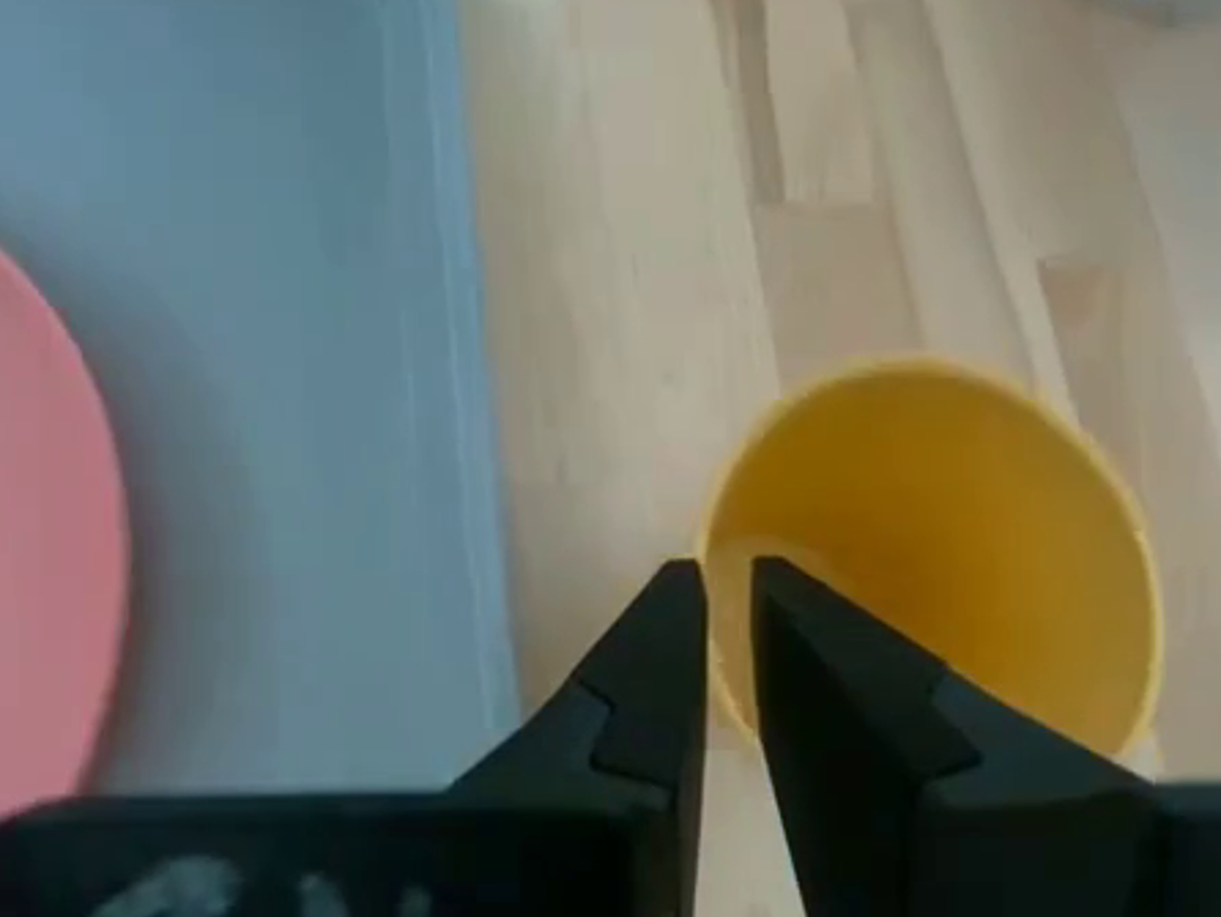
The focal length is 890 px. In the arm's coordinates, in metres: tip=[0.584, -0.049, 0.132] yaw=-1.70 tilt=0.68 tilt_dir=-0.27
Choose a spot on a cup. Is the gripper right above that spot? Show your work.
Cup: at (910, 483)
Where the gripper would land: (631, 679)
Offset right in the picture ≈ 0.047 m
Offset up in the picture ≈ 0.033 m
Picture right, in the arm's axes = (cos(yaw), sin(yaw)) = (cos(-1.70), sin(-1.70)) = (-0.129, -0.992)
Picture up, in the arm's axes = (-sin(yaw), cos(yaw)) = (0.992, -0.129)
Move = offset right * picture right + offset up * picture up = 0.047 * (-0.129, -0.992) + 0.033 * (0.992, -0.129) = (0.027, -0.051) m
New position = tip + move = (0.584, -0.049) + (0.027, -0.051) = (0.611, -0.100) m
Distance to move = sqrt(0.027^2 + (-0.051)^2) = 0.058 m
Lined up (within 0.02 m)? 0.058 >= 0.02, so no
